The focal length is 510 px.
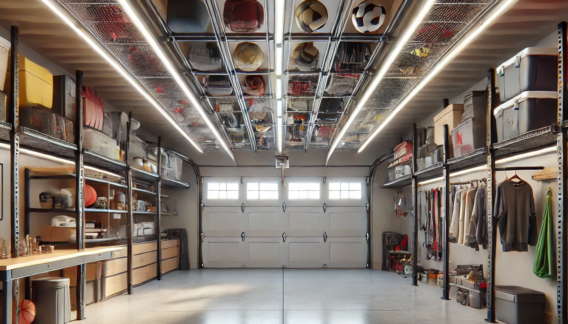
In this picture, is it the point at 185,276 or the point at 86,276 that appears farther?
the point at 185,276

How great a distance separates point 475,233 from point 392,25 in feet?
11.9

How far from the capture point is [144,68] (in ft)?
20.3

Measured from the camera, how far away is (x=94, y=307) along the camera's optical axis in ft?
25.0

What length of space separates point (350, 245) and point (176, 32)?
9970 mm

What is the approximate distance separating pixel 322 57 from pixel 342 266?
331 inches

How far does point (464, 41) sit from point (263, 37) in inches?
85.2

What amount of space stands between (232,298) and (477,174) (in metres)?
4.74

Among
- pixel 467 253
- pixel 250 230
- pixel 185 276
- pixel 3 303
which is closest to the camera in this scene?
pixel 3 303

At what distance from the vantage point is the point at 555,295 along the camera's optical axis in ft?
20.3

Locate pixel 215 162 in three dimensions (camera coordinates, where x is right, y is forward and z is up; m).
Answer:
(-1.97, 14.56, 0.00)

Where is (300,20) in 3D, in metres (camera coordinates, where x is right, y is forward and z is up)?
(0.18, 5.27, 1.47)

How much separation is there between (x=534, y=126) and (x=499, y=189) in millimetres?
1270

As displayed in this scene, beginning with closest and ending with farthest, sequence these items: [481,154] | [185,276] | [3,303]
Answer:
[3,303] < [481,154] < [185,276]

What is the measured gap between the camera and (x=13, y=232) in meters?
5.62

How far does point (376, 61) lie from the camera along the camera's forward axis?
6544 mm

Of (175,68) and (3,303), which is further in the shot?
(175,68)

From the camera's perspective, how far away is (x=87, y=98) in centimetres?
720

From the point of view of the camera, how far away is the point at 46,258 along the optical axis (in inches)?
211

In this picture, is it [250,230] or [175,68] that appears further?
[250,230]

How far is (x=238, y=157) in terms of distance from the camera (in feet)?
48.0

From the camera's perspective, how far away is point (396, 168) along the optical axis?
39.6ft

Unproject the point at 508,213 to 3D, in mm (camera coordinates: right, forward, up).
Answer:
(2868, 6509, -658)
